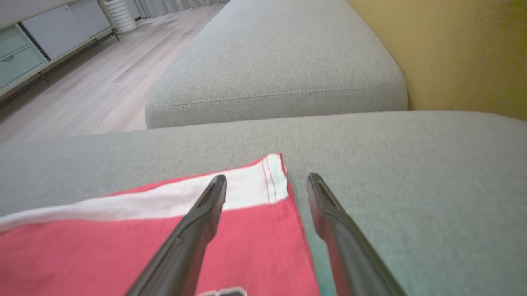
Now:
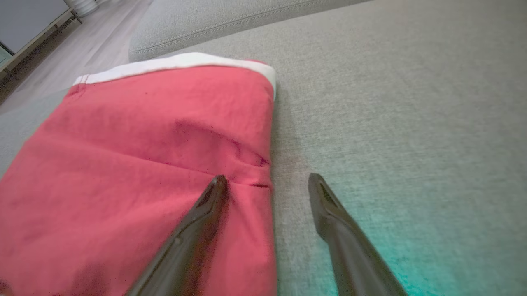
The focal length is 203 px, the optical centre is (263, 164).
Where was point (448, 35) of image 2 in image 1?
[441, 205]
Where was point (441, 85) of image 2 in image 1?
[419, 284]
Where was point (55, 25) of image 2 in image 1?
[95, 39]
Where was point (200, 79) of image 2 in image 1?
hidden
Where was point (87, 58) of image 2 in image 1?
[116, 76]
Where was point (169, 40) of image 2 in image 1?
[184, 104]
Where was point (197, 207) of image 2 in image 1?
on the gripper
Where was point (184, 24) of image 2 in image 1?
[201, 92]
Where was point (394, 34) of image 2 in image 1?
[386, 189]
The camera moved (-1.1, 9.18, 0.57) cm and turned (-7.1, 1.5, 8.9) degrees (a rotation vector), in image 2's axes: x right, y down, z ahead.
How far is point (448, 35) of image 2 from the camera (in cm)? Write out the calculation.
In image 1: (441, 205)
Lens distortion: too large to triangulate
Depth ~ 14.8 cm
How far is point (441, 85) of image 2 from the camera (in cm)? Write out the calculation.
In image 1: (419, 284)
Lens distortion: too large to triangulate
Depth ~ 12.2 cm
